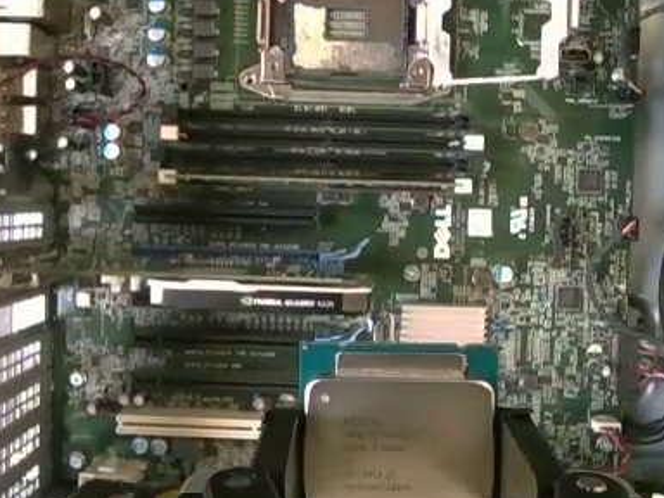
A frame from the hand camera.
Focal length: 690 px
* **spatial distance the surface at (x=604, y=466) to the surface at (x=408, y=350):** 23 cm
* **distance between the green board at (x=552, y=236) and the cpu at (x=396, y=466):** 21 cm
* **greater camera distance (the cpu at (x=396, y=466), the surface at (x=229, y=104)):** The surface at (x=229, y=104)
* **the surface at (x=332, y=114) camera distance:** 33 cm
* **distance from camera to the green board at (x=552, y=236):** 34 cm
